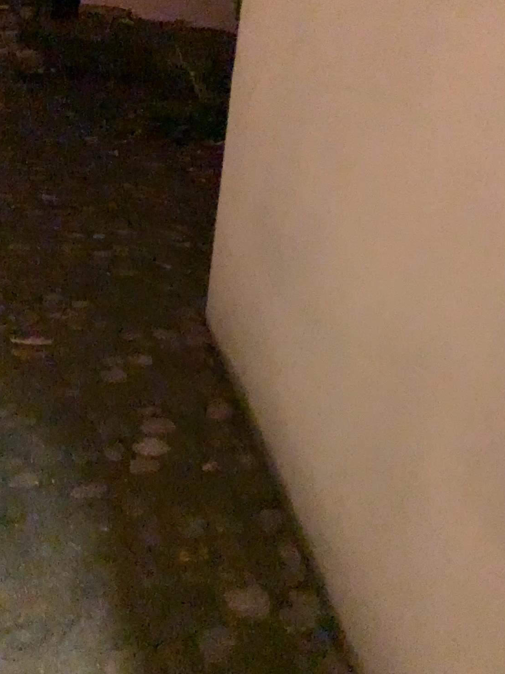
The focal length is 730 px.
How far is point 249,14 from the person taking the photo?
6.60ft

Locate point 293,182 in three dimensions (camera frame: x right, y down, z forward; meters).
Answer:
(0.10, -0.36, 1.70)

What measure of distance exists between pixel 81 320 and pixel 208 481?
0.90 meters

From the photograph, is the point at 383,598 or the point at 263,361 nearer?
the point at 383,598

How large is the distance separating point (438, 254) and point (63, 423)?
4.10 feet

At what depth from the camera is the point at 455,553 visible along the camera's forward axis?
107 centimetres

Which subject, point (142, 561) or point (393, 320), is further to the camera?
point (142, 561)

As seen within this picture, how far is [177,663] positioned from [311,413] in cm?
57

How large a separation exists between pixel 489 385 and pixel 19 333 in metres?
1.77

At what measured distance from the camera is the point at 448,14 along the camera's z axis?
105cm

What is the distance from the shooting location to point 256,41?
6.46 ft

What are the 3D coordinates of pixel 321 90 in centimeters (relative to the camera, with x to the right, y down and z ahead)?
(15, -52, 153)

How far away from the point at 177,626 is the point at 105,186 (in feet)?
9.23

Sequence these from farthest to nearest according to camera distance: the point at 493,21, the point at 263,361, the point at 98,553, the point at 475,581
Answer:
the point at 263,361 → the point at 98,553 → the point at 475,581 → the point at 493,21

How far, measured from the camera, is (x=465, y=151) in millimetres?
1021

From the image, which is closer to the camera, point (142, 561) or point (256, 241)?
point (142, 561)

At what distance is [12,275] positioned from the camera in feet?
9.06

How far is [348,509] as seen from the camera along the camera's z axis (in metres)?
1.44

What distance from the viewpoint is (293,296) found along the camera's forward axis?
170 cm

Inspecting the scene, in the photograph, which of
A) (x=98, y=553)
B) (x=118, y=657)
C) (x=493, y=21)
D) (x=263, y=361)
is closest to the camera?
(x=493, y=21)

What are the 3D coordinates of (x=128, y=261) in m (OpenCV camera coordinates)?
(-0.51, -0.31, 3.02)

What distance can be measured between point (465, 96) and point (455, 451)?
508 millimetres

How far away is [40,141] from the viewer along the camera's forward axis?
4.37m
